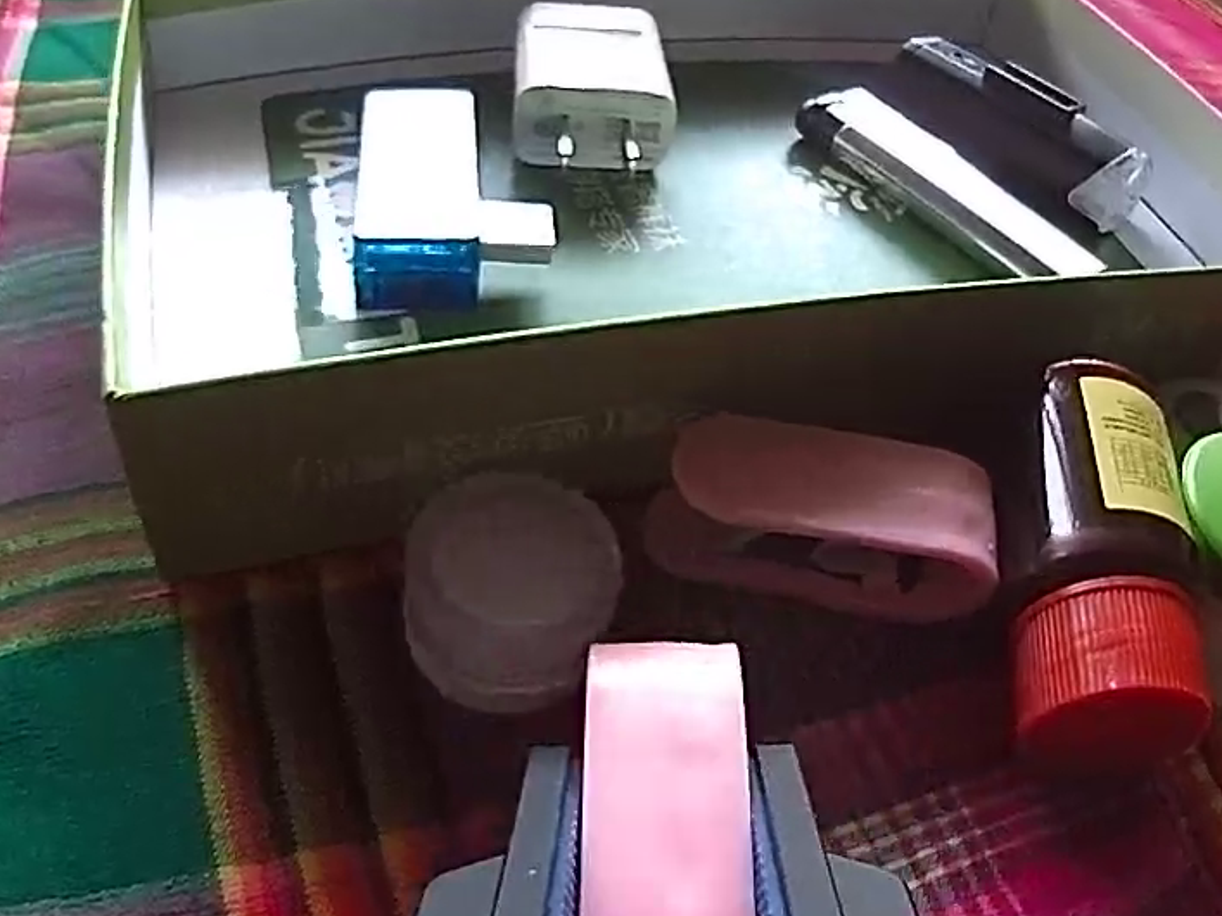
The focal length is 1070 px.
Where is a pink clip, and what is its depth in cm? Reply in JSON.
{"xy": [878, 527], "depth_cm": 13.9}
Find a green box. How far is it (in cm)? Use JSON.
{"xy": [284, 419], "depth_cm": 12.3}
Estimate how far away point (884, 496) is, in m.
0.14
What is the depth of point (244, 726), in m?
0.13
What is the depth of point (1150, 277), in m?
0.17
